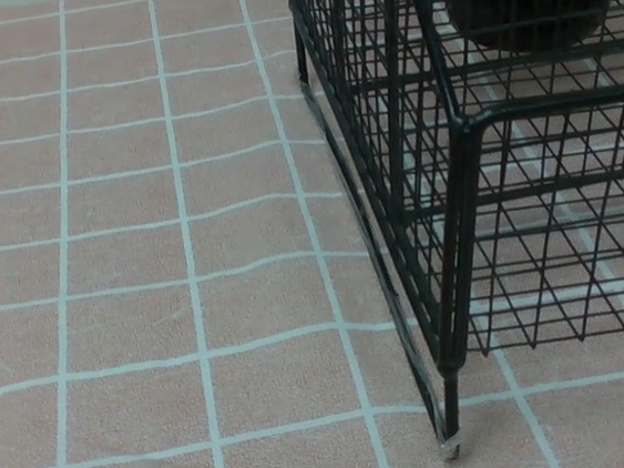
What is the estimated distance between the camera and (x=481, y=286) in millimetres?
386

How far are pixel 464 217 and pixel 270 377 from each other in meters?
0.123

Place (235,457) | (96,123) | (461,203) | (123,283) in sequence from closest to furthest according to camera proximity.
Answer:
(461,203) → (235,457) → (123,283) → (96,123)

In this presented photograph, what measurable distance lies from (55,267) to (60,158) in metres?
0.084

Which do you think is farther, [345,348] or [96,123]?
[96,123]

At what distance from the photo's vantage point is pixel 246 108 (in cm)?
50.2

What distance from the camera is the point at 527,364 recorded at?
35.3 cm

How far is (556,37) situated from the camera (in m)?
0.414

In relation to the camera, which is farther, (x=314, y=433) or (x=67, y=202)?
(x=67, y=202)

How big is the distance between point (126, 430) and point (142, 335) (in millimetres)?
47

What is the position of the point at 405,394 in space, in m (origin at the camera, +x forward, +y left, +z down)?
(0.345, -0.032, 0.055)

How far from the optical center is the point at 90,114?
0.506 metres

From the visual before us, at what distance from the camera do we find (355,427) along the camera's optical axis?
334mm

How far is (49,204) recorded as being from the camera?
1.467 feet

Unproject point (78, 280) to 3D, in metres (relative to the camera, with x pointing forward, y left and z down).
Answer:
(0.404, 0.095, 0.019)

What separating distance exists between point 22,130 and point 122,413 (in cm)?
20.7

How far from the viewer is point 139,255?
41.5 centimetres

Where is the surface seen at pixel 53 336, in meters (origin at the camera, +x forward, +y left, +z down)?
(0.378, 0.099, 0.039)

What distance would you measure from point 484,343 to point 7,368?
17.6cm

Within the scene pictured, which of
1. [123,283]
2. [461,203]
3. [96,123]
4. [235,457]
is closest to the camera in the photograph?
[461,203]

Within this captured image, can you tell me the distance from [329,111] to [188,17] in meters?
0.138

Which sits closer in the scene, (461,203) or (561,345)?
(461,203)

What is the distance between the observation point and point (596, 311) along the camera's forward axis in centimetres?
37.2
